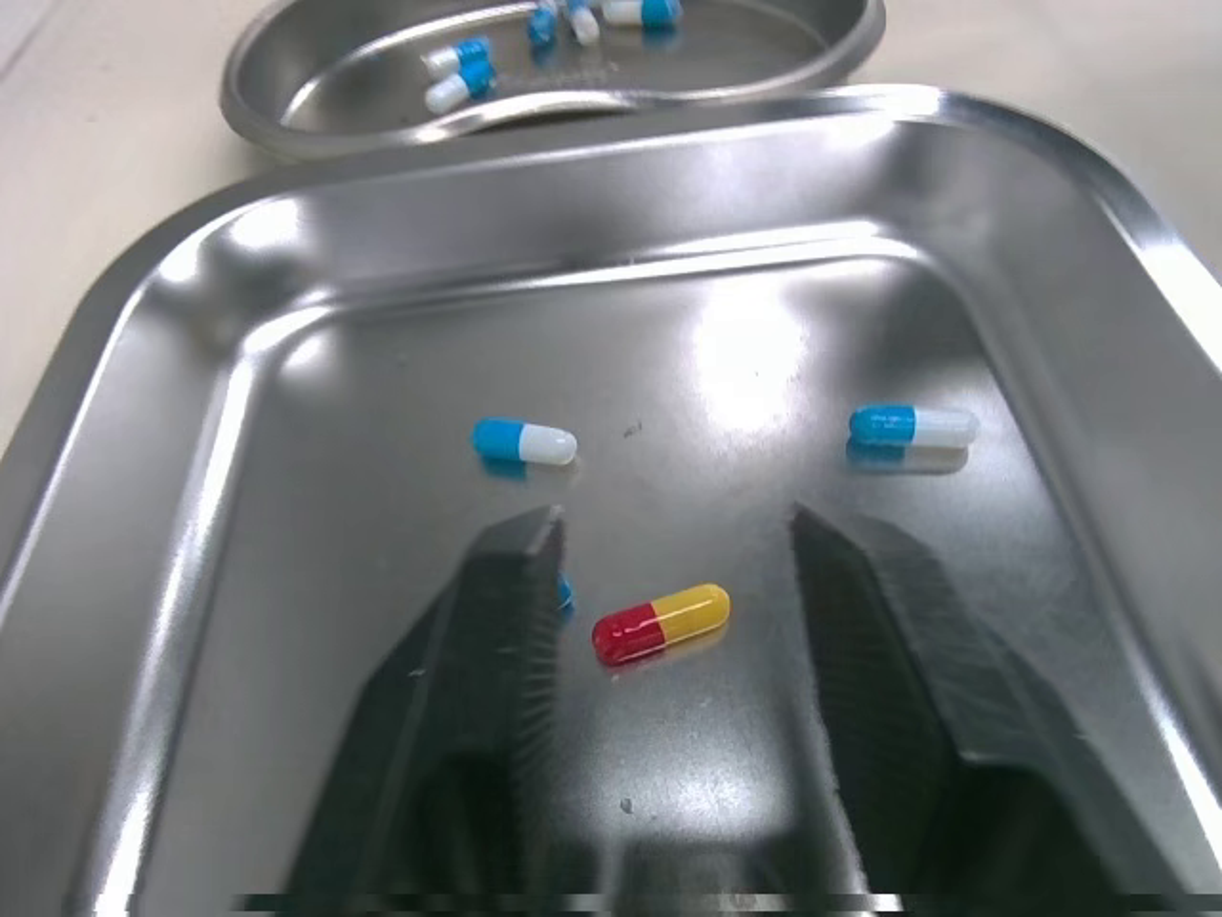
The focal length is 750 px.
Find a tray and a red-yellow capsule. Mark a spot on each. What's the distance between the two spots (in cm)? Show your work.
Tray: at (325, 77), depth ≈ 22.9 cm
Red-yellow capsule: at (655, 625), depth ≈ 12.3 cm
Offset across the image ≈ 17.4 cm
Depth offset = 22.9 - 12.3 = 10.6 cm
Straight-line distance = sqrt(offset across the image^2 + depth offset^2) = sqrt(17.4^2 + 10.6^2) = 20.4 cm
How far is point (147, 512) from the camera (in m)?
0.139
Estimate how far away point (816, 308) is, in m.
0.165
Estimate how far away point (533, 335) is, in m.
0.170
